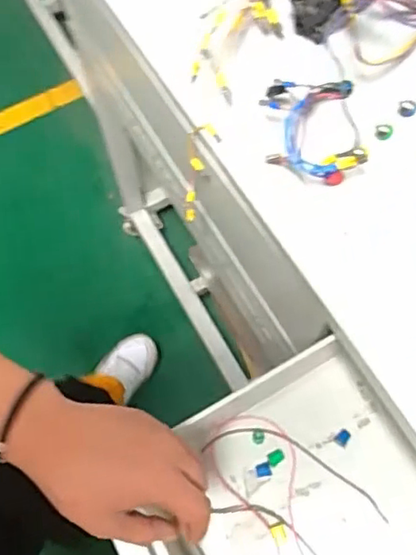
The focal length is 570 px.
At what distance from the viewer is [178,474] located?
406 mm

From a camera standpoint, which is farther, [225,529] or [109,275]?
[109,275]

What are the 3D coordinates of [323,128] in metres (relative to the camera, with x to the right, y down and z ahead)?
(0.105, -0.136, 0.515)

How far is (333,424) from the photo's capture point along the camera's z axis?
24.09 inches

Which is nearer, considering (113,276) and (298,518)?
(298,518)

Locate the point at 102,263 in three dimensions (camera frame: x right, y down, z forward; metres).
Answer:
(-0.324, -0.046, 1.741)

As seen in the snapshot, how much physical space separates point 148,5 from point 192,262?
754 millimetres

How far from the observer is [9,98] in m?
2.100

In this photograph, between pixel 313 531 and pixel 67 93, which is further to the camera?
pixel 67 93

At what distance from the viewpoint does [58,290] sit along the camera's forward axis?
1753 mm

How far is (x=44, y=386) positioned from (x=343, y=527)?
34.0 cm

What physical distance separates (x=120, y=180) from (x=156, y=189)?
0.110 m

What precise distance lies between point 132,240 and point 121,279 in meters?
0.121

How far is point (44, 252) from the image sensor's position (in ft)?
5.867

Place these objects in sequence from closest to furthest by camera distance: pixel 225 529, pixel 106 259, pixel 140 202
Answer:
pixel 225 529 < pixel 140 202 < pixel 106 259

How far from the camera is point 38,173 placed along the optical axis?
179.6 cm

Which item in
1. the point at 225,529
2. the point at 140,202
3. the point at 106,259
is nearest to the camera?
the point at 225,529

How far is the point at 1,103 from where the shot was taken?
2.125 metres

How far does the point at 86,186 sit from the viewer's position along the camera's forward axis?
5.809 ft

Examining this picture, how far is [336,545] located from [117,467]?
29.3cm

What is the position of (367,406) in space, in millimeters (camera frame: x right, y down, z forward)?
(167, 133, 619)

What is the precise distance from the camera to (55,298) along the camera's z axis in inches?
68.65

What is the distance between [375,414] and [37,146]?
1513mm
